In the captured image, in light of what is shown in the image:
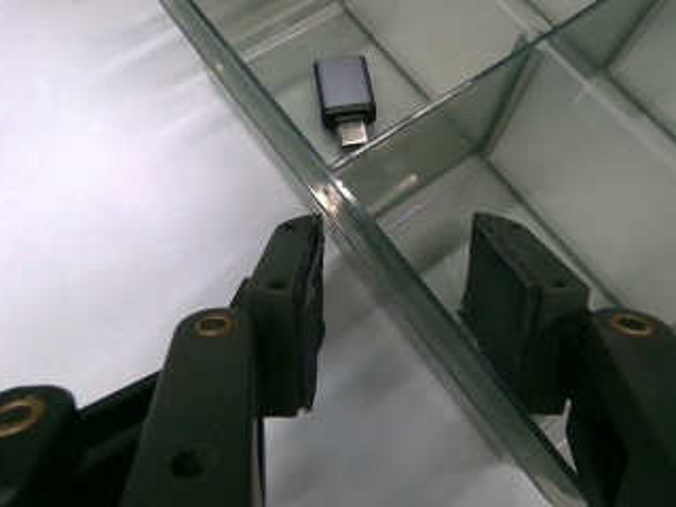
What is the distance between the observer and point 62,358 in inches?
4.22

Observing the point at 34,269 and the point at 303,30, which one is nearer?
the point at 34,269

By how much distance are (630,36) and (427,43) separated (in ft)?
0.177

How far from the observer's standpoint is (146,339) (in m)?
0.108

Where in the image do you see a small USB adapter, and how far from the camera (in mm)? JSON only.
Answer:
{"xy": [345, 96], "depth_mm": 119}

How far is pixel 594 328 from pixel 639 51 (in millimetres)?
102

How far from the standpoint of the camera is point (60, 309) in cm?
11.1

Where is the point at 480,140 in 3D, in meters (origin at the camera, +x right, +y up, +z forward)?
(0.036, 0.028, 0.113)

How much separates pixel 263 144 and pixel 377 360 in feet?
0.208

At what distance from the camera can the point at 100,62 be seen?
0.442ft

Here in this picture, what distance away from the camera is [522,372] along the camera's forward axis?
6.4cm

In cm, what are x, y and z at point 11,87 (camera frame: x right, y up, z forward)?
(-9.1, 4.6, 13.2)

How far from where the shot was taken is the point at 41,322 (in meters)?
0.110

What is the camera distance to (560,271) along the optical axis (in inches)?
2.49

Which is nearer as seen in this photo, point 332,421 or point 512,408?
point 512,408

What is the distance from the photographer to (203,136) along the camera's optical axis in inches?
4.96

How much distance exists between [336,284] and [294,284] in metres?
0.049

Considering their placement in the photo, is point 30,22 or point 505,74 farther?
point 30,22
